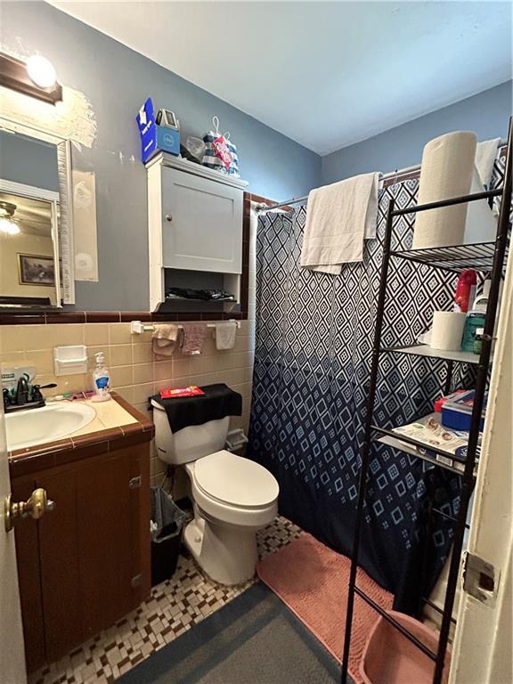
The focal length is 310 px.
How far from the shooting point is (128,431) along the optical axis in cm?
112

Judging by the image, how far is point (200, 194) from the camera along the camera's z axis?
1.65 meters

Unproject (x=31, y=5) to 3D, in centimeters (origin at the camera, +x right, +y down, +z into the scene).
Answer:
(-89, -133, 122)

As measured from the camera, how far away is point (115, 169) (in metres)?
1.48

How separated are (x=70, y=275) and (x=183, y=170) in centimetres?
76

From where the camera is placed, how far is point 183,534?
167 centimetres

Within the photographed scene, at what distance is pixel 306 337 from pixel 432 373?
2.26ft

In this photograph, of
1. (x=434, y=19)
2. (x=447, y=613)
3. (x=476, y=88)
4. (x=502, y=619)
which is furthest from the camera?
(x=476, y=88)

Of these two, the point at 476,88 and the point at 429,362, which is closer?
the point at 429,362

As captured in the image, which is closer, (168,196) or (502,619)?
(502,619)

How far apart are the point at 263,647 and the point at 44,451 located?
1.13 meters

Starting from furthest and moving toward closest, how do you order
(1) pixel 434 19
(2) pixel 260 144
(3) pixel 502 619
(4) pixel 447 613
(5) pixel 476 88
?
(2) pixel 260 144
(5) pixel 476 88
(1) pixel 434 19
(4) pixel 447 613
(3) pixel 502 619

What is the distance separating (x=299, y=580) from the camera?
150cm

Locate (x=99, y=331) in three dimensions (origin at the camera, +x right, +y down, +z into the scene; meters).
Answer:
(-0.77, -0.05, 1.51)

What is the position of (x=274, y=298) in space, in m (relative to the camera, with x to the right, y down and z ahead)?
(0.12, -0.28, 1.98)

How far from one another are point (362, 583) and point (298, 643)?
0.43 m

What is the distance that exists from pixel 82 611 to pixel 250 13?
95.0 inches

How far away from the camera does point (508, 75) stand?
1495 millimetres

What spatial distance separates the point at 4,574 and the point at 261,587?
1260mm

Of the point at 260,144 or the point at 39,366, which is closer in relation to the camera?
the point at 39,366

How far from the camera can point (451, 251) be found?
95cm

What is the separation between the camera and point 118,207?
4.96 feet

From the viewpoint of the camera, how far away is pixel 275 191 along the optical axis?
7.00ft
